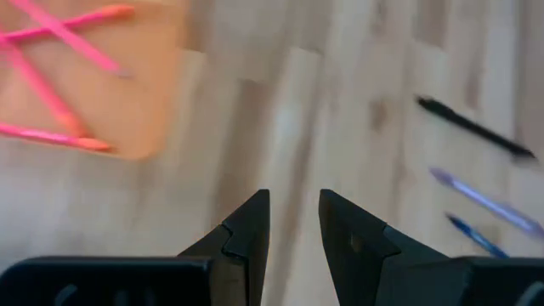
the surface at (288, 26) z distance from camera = 305 mm
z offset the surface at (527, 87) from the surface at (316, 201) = 45 mm
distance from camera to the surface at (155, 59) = 283 mm
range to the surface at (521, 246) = 288 mm
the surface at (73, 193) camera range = 255 mm
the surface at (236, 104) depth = 284 mm
